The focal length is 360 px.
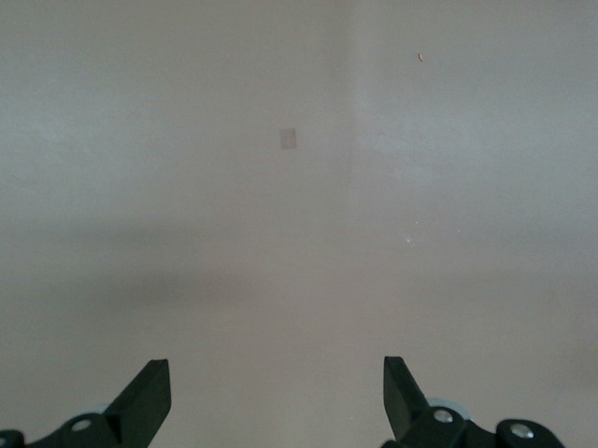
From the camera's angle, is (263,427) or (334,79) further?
(263,427)

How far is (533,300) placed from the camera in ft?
1.948

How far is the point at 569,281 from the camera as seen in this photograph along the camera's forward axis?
1.940 ft

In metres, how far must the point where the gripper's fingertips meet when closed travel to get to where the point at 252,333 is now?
0.434

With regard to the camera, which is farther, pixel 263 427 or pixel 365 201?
pixel 263 427

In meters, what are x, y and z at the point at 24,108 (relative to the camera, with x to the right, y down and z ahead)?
(-0.389, -0.168, 0.504)

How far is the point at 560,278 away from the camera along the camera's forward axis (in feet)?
1.935

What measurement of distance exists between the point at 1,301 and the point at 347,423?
1.913 ft

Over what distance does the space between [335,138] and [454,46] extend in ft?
0.709

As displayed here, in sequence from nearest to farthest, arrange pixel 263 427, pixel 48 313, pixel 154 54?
pixel 154 54 → pixel 48 313 → pixel 263 427

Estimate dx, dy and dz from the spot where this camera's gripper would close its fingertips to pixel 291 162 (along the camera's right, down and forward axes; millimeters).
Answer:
(-6, -159, 372)

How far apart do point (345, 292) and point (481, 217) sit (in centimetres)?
24.5

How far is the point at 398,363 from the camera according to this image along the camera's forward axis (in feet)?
0.469

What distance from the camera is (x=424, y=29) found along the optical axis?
0.514 metres

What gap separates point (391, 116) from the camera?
532mm

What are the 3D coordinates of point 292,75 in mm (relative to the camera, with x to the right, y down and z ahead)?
(-13, -218, 515)

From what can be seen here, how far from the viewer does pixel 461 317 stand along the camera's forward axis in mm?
593

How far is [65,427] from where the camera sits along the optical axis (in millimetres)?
104

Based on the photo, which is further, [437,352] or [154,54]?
[437,352]

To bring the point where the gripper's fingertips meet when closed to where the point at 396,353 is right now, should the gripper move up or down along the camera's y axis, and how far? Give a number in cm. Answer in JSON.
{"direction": "down", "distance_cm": 14.5}

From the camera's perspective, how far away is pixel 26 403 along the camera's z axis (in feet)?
1.889

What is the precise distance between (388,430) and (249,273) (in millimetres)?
366

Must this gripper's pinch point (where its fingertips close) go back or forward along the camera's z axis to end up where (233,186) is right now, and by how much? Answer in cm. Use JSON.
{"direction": "forward", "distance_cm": 37.3}

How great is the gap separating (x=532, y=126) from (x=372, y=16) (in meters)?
0.292

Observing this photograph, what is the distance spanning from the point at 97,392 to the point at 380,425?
473 mm

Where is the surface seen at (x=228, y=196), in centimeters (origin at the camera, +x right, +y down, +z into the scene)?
(-10.9, -4.7, 54.0)

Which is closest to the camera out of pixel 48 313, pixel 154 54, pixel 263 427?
pixel 154 54
